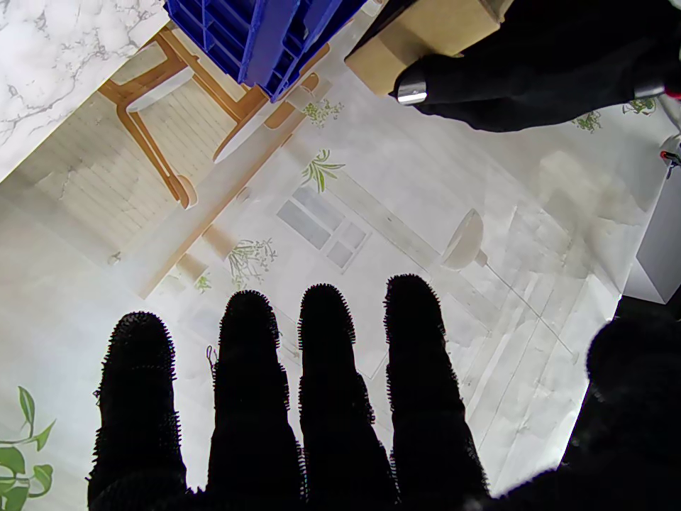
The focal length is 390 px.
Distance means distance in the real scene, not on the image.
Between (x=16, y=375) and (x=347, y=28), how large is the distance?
0.77 m

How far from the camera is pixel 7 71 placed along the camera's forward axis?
276 mm

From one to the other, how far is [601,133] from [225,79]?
95.5cm

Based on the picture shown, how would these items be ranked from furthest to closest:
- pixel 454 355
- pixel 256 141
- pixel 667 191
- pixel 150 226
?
pixel 667 191, pixel 454 355, pixel 256 141, pixel 150 226

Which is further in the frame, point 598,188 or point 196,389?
point 598,188

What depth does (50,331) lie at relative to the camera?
1.467 feet

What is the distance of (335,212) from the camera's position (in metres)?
0.68

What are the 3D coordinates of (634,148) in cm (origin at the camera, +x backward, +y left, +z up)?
(-108.6, -82.9, 30.1)

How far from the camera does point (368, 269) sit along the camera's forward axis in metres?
0.68

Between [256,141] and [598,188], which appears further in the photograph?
[598,188]

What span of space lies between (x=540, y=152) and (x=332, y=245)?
56.6 centimetres

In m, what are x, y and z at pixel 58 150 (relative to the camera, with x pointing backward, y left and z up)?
(-0.468, 0.341, 0.128)

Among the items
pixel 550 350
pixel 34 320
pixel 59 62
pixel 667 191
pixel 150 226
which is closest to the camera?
pixel 59 62

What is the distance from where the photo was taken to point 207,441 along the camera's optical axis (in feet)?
1.78

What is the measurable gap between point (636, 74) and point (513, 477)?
2.523ft

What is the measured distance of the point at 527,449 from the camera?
2.466 feet

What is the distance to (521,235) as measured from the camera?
815mm

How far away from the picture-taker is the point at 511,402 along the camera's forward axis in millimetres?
750

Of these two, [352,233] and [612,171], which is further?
[612,171]

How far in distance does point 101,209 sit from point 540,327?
0.81 metres

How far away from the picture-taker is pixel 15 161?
38.0cm

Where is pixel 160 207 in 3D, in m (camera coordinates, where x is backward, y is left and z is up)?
(-0.545, 0.252, 0.067)

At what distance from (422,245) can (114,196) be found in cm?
50.2
